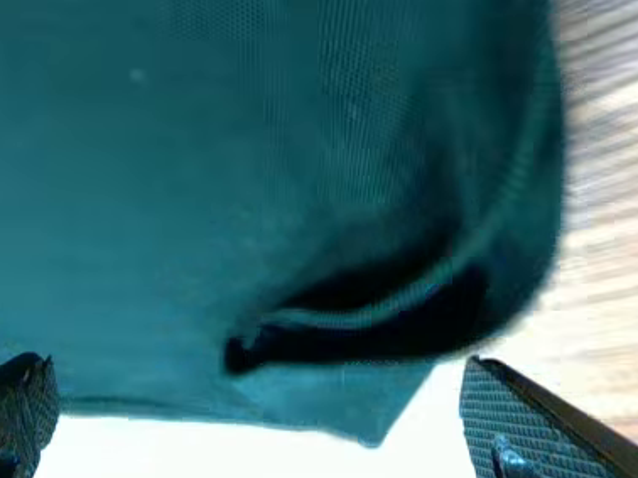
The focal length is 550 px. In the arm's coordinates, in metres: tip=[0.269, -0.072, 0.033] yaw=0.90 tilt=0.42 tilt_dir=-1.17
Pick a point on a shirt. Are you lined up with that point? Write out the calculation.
Shirt: pixel (400, 299)
Spot straight below the gripper: (303, 182)
Gap right in the picture ≈ 0.029 m
Gap up in the picture ≈ -0.035 m
Picture right, in the arm's axes = (cos(yaw), sin(yaw)) = (cos(0.90), sin(0.90)) = (0.622, 0.783)
Picture up, in the arm's axes = (-sin(yaw), cos(yaw)) = (-0.783, 0.622)
Move = gap right × picture right + gap up × picture up = 0.029 × (0.622, 0.783) + (-0.035) × (-0.783, 0.622) = (0.045, 0.001) m
Goal = tip + move = (0.269, -0.072) + (0.045, 0.001) = (0.314, -0.071) m
Length of the move = √(0.045² + 0.001²) = 0.045 m
Lined up (within 0.02 m)? 0.045 ≥ 0.02, so no
